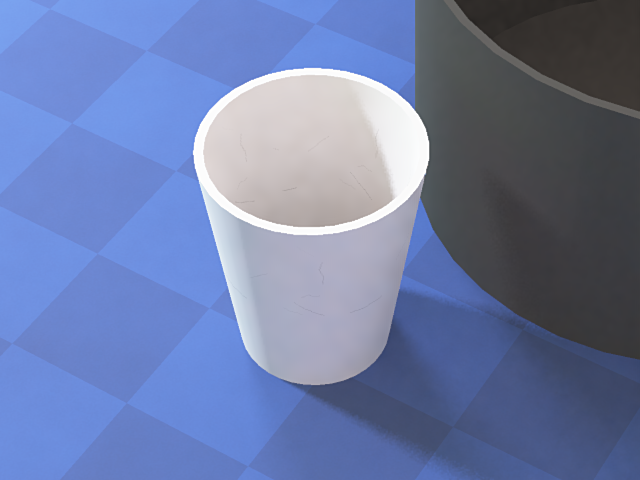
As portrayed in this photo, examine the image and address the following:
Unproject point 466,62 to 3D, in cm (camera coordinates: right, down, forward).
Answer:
(4.7, -5.7, 59.3)

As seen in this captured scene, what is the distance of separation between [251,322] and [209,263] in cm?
6.1

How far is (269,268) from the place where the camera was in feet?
1.900

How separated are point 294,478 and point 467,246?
0.109m

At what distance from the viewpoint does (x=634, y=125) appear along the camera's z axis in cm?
55.6

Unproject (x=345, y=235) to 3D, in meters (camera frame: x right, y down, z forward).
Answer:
(0.008, -0.001, 0.562)

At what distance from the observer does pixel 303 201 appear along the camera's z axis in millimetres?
642

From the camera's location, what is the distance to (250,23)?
29.89 inches

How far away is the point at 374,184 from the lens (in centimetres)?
62.6

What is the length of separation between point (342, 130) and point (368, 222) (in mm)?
66

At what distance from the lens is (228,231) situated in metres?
0.577

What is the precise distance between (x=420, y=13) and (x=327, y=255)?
0.340ft

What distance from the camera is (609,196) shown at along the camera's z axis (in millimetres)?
583

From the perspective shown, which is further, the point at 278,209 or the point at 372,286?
the point at 278,209

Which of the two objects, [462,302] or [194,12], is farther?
[194,12]

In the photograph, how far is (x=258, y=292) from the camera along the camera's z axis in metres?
0.595

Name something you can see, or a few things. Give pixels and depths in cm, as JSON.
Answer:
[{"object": "cup", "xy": [312, 179], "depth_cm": 63.6}]

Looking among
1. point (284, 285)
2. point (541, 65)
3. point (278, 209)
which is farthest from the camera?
point (541, 65)
